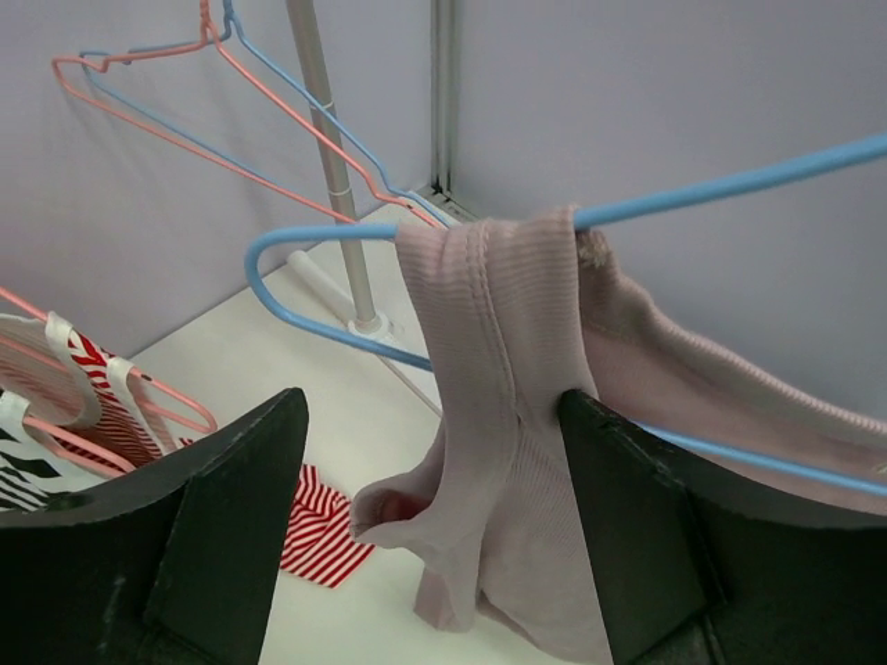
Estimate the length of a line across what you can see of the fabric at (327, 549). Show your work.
True span ≈ 9.4 cm
Opposite edges: (319, 583), (341, 493)
Span in pixels = √((341 - 319)² + (583 - 493)²) = 93 px
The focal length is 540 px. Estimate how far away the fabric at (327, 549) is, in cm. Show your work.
Depth = focal length · true span / span in pixels = 540 · 9.4 / 93 = 54.6 cm
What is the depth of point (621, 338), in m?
0.146
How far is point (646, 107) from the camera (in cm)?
63.9
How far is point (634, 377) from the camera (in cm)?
15.1
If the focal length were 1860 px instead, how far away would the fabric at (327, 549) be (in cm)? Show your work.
Depth = focal length · true span / span in pixels = 1860 · 9.4 / 93 = 188.0 cm
